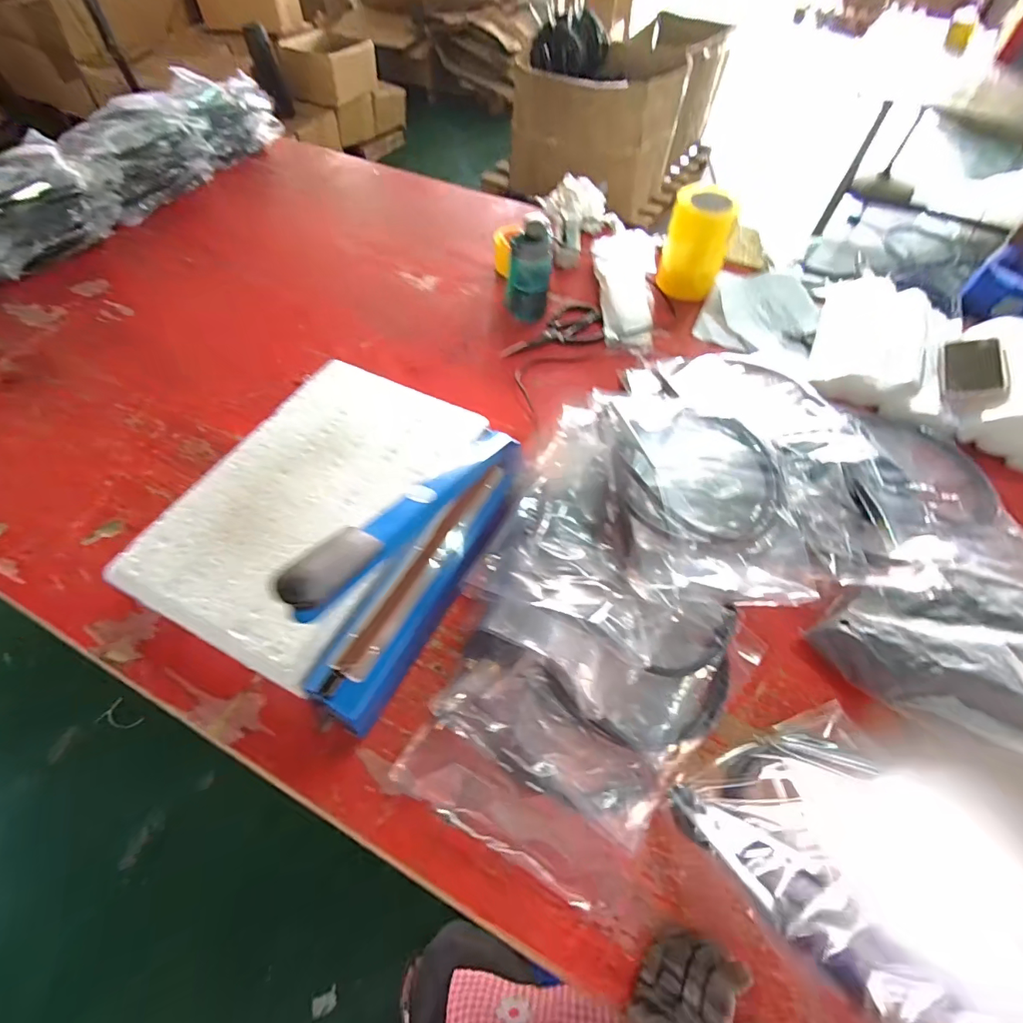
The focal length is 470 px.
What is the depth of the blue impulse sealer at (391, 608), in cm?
51.3
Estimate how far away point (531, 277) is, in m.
0.82
